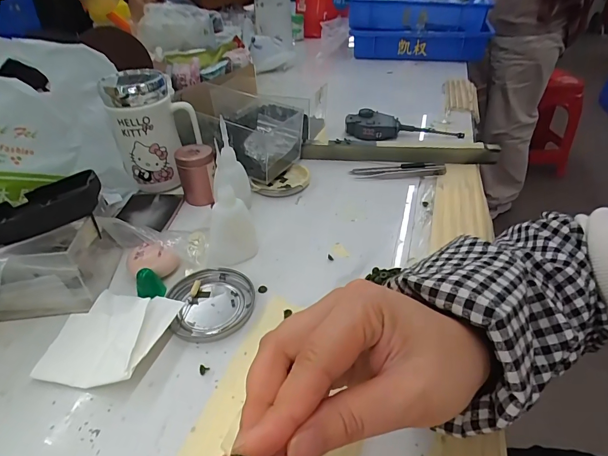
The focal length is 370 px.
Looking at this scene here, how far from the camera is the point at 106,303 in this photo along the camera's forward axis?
12.91 inches

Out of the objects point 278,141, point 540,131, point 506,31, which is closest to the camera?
point 278,141

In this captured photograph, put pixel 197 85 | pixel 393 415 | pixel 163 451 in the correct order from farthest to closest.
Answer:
1. pixel 197 85
2. pixel 163 451
3. pixel 393 415

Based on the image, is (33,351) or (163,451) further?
(33,351)

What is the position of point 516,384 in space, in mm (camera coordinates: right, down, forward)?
(100, 73, 173)

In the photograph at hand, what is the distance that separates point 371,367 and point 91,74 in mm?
481

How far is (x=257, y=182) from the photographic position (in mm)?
490

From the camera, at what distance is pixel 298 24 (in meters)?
1.226

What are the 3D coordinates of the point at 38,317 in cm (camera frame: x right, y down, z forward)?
(-23.4, 7.9, 32.5)

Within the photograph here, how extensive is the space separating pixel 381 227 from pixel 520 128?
138.4cm

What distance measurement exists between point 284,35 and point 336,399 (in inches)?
43.32

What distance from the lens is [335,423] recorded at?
0.481 ft

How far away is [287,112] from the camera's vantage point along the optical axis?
0.510 meters

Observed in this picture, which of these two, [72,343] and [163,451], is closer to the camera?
[163,451]

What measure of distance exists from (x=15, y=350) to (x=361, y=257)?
0.314 m

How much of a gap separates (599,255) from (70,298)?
0.431m

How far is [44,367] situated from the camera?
0.921 ft

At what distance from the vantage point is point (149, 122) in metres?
0.435

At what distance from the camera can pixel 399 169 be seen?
512 mm

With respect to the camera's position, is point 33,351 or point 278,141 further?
point 278,141

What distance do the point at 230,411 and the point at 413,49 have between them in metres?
1.028

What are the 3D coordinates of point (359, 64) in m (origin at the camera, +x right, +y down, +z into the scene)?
(0.153, -0.453, 1.029)

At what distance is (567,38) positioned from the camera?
129.3 centimetres
